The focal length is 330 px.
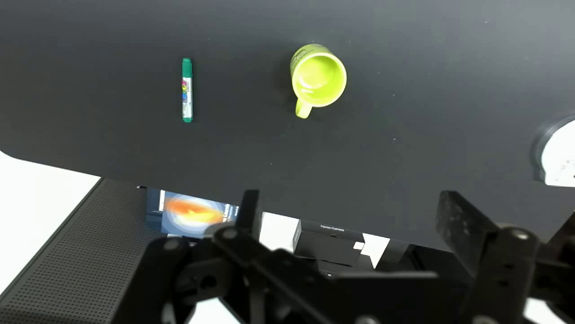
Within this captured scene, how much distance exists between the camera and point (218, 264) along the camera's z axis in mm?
112

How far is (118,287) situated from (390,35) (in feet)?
3.472

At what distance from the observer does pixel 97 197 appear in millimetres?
1355

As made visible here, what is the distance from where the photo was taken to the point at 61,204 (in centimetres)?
129.4

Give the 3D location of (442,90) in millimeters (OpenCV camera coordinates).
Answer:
(298, -143, 644)

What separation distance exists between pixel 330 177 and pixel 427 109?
24.4 centimetres

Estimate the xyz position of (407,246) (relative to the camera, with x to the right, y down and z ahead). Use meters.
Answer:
(0.462, 0.327, 1.304)

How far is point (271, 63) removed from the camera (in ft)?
1.974

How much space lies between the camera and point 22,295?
978 millimetres

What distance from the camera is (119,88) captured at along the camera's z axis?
2.008ft

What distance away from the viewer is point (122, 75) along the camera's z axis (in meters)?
0.600

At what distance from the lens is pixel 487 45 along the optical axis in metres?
0.606

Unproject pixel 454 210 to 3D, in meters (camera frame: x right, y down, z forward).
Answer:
(0.072, 0.020, 0.144)

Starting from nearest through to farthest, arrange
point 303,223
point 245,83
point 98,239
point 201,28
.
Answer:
point 201,28
point 245,83
point 303,223
point 98,239

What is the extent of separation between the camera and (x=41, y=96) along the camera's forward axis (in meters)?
0.611

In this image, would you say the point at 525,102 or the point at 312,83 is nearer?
the point at 312,83

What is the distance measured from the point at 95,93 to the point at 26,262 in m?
0.815

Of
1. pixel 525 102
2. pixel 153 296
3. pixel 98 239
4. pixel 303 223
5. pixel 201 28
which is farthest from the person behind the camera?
pixel 98 239

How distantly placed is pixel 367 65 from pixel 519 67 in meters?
0.294

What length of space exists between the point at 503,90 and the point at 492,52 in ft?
0.281

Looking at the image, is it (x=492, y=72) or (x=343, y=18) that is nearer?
(x=343, y=18)

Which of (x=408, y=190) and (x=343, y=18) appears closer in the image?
(x=343, y=18)

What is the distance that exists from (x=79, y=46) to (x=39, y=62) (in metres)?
0.081
